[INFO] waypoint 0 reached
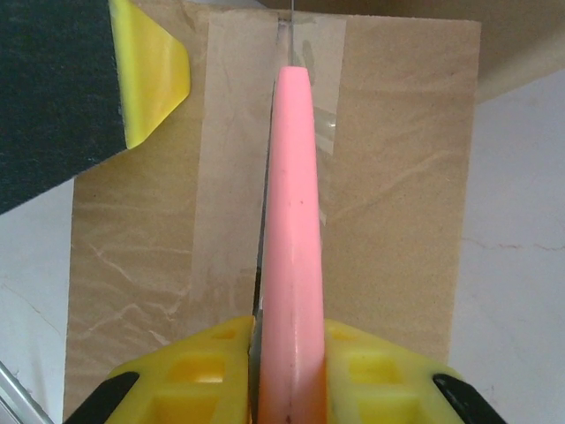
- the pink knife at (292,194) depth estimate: 7 cm
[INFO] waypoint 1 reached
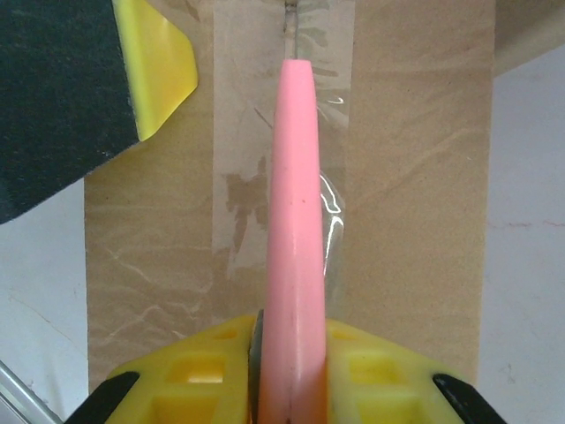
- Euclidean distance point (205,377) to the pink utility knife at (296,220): 4 cm
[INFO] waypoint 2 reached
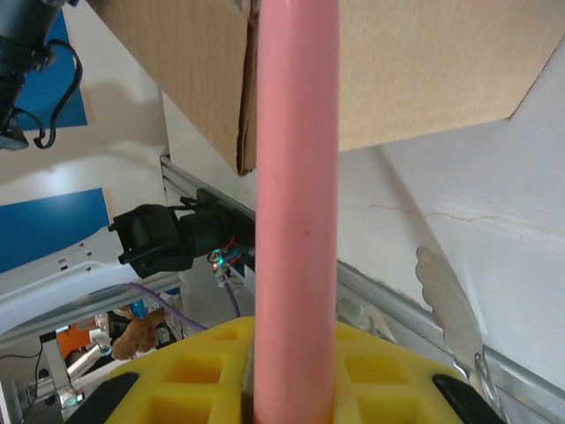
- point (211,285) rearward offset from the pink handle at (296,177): 62 cm
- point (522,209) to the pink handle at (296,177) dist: 19 cm
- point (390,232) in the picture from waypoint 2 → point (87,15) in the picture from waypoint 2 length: 64 cm
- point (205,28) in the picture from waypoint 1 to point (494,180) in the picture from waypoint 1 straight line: 26 cm
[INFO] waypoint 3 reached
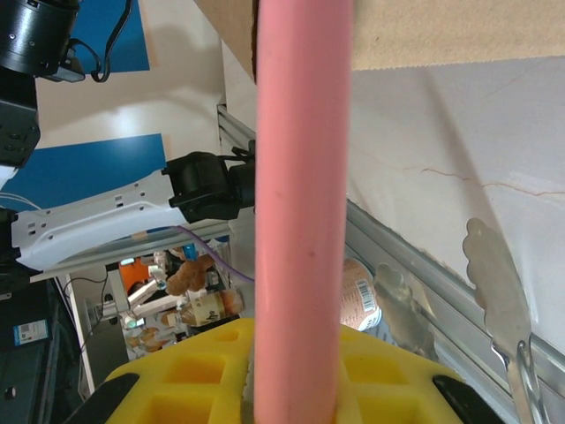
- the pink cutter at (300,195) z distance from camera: 5 cm
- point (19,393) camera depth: 358 cm
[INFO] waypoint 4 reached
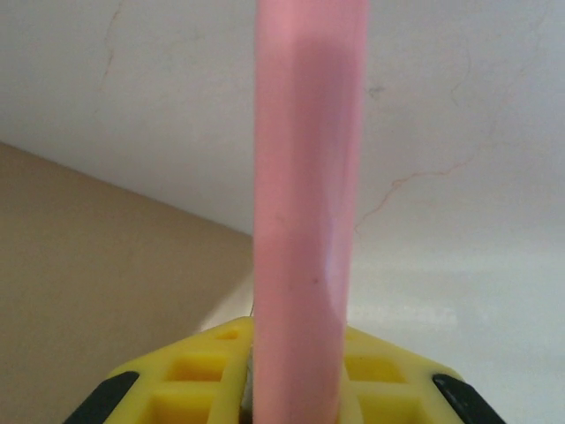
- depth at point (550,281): 15 cm
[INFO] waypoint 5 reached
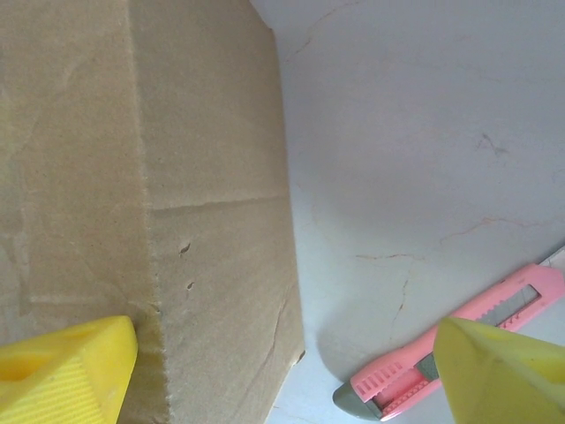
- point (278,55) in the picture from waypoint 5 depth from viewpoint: 24 cm
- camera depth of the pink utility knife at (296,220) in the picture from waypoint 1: 7 cm
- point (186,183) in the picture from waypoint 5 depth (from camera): 11 cm
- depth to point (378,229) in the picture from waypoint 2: 28 cm
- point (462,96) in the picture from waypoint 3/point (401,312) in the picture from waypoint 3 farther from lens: Point (401,312) in the picture from waypoint 3
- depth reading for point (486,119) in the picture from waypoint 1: 11 cm
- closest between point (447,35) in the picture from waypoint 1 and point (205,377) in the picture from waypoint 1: Point (205,377) in the picture from waypoint 1
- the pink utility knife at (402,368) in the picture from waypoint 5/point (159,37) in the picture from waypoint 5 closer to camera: Point (159,37) in the picture from waypoint 5
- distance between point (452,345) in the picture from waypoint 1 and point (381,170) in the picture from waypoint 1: 7 cm
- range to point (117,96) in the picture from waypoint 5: 9 cm
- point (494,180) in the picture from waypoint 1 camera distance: 27 cm
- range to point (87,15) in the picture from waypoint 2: 59 cm
